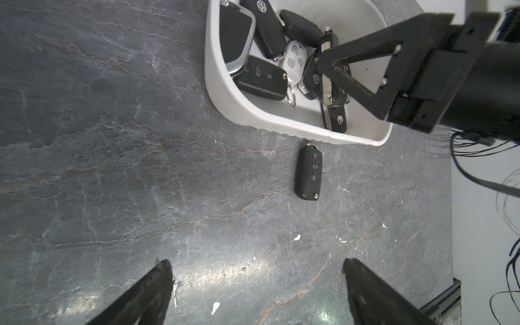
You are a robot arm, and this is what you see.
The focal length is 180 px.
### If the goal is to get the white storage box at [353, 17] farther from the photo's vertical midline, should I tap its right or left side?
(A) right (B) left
B

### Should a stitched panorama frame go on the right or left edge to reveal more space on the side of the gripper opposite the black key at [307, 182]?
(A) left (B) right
A

